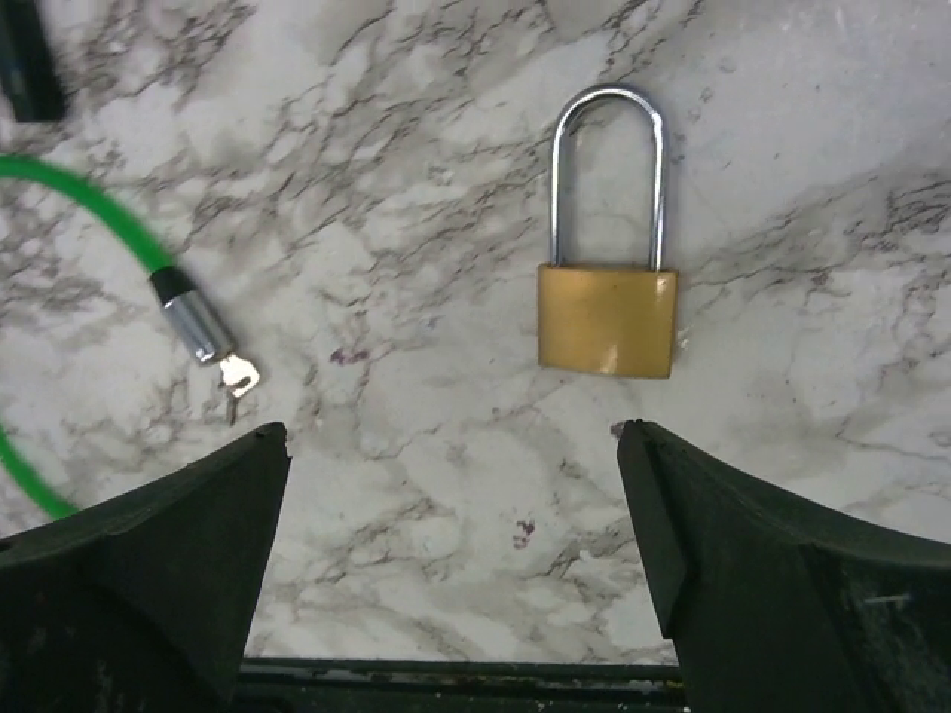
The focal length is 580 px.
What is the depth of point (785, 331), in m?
0.230
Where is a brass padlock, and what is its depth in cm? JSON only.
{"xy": [608, 318], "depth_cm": 23.6}
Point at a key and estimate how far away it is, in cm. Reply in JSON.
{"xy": [235, 378], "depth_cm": 33.5}
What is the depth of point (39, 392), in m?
0.431
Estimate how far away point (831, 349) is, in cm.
22.6
